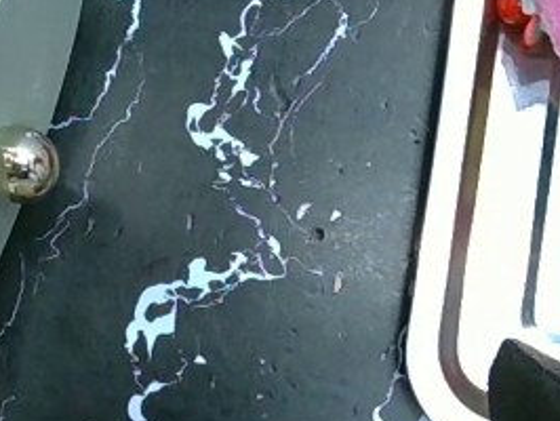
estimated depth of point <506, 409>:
0.14m
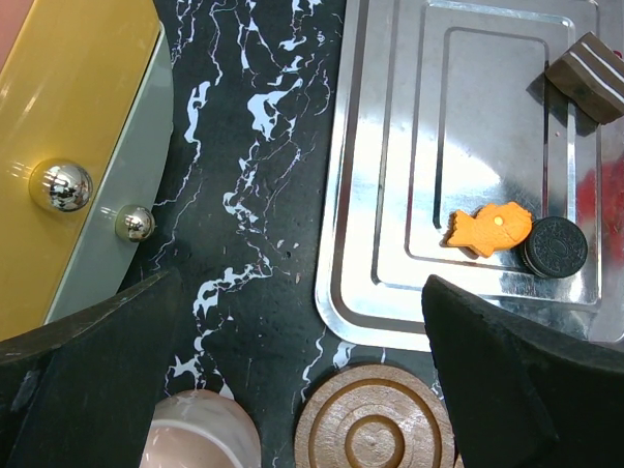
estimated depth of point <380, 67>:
0.32m
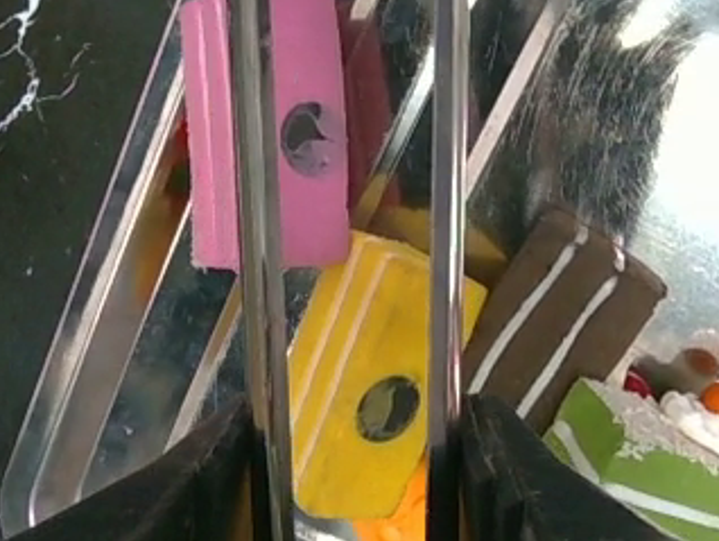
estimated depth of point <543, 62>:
0.22m
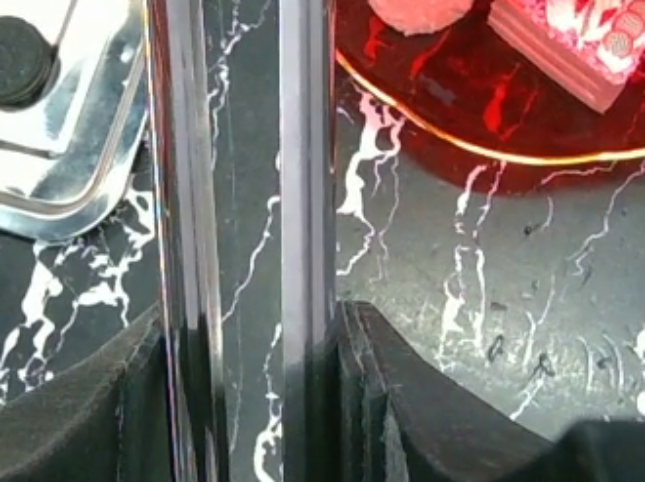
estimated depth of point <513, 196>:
0.36m
